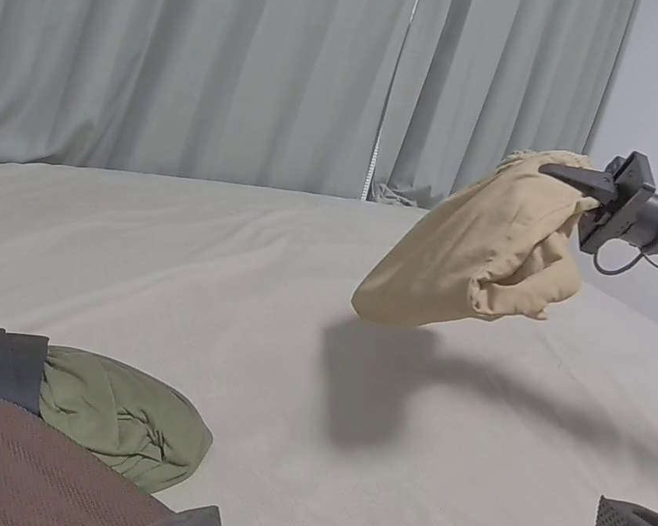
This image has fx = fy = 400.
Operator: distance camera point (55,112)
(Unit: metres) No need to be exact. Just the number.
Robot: 0.92
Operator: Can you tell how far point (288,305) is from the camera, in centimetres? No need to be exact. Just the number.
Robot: 54
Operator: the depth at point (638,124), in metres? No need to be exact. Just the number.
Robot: 1.72
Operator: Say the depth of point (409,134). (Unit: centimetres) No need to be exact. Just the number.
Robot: 151
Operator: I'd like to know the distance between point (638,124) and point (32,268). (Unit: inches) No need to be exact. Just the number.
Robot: 98
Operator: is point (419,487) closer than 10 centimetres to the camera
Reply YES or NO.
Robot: NO.
